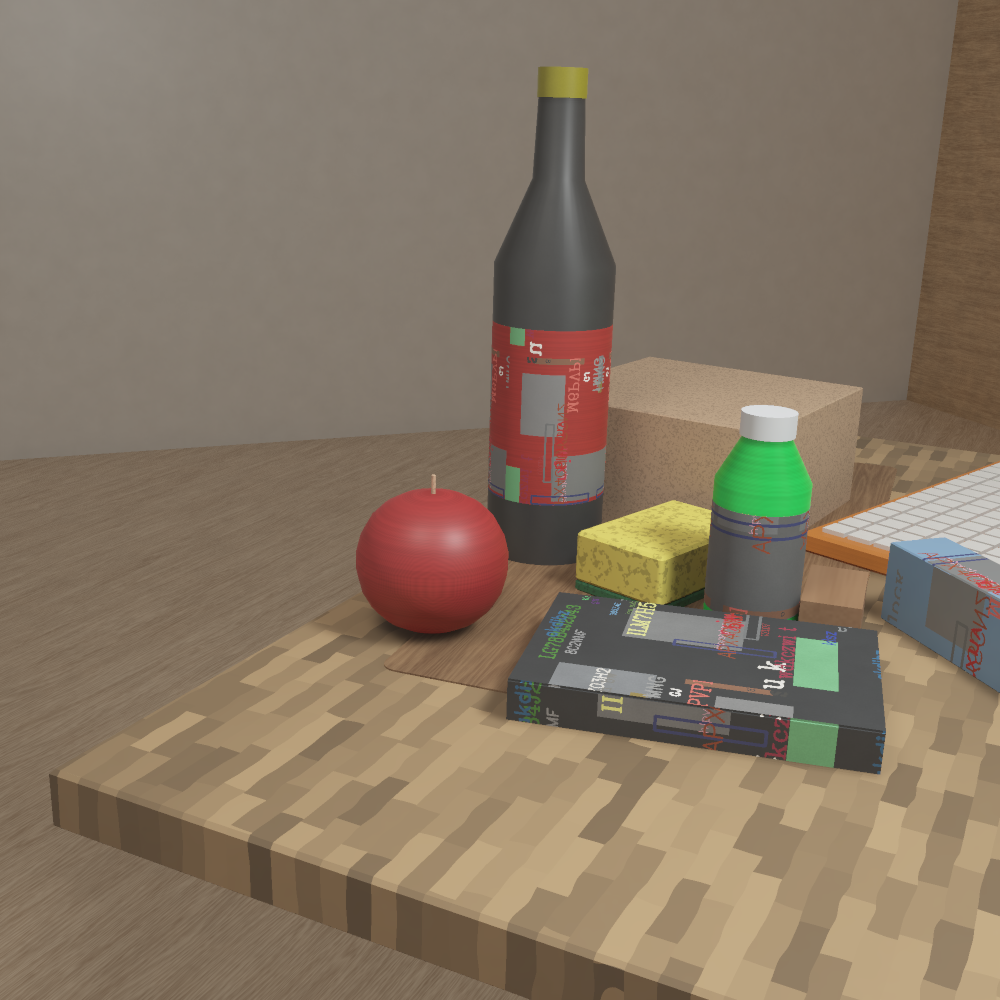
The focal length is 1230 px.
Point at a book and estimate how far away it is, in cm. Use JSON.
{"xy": [705, 681], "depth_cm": 57.9}
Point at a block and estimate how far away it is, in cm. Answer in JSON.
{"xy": [834, 596], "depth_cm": 67.3}
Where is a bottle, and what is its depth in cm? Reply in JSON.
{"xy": [759, 519], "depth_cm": 64.8}
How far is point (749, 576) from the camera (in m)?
0.659
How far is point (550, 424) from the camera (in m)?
0.756
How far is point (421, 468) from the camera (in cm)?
386.3
